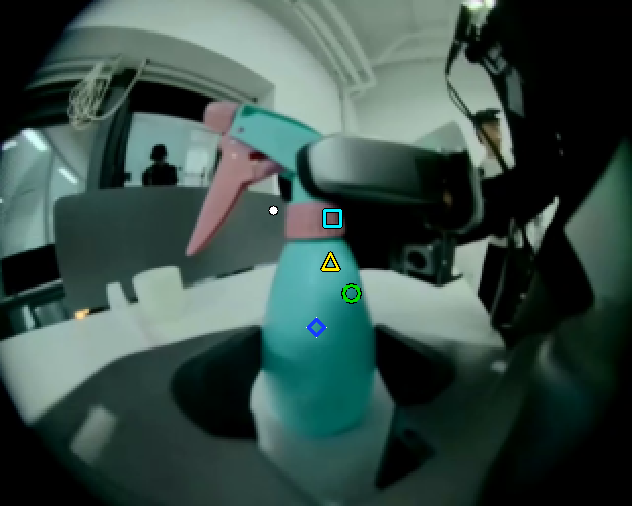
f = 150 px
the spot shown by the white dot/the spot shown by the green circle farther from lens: spot shown by the white dot
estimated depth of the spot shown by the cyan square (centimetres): 6.7
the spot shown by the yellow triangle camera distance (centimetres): 6.5
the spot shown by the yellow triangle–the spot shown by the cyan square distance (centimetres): 1.9
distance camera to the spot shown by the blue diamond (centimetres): 5.5
